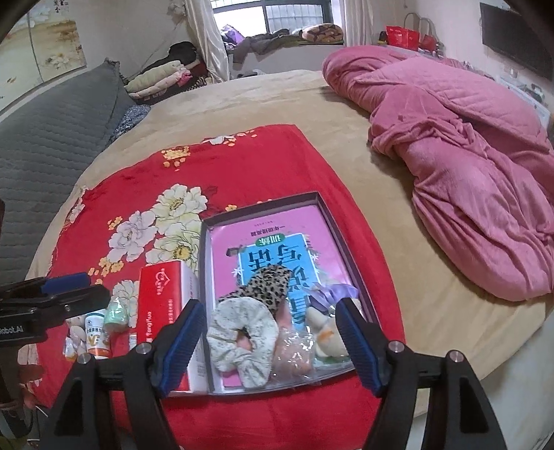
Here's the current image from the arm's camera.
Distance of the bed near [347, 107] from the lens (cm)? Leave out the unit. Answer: 80.6
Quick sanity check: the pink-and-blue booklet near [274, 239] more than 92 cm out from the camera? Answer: No
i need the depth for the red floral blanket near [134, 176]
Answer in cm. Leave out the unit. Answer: 61.5
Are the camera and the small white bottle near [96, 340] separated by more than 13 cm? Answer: Yes
